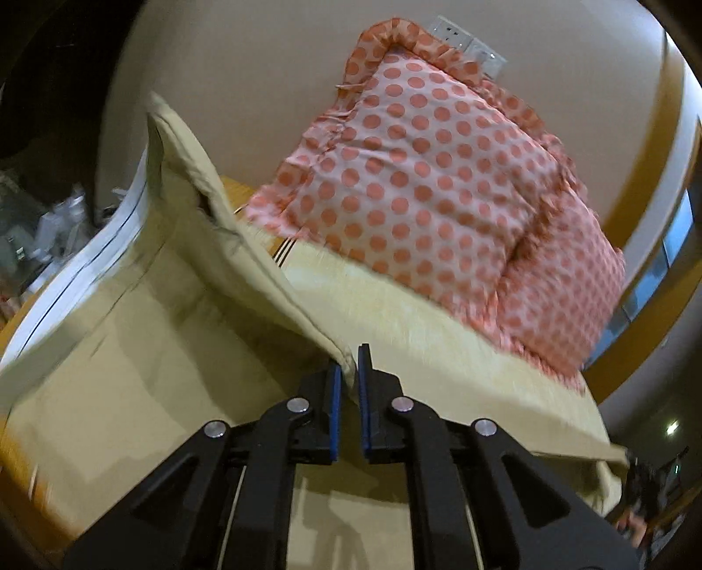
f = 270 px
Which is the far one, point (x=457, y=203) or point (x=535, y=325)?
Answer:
point (x=535, y=325)
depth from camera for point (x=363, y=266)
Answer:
0.449 m
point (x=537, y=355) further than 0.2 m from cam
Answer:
yes
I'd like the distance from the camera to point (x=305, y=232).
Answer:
0.434 m
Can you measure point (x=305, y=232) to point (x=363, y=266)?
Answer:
0.114 m
